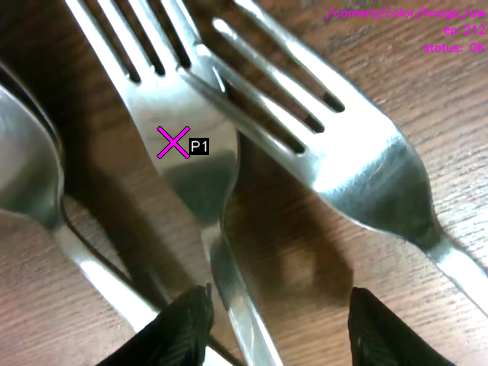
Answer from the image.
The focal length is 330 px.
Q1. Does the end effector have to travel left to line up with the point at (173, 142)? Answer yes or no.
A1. yes

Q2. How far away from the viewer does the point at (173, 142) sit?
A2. It's about 8.5 centimeters away.

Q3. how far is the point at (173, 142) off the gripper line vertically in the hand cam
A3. Estimate: 4.5 centimeters up.

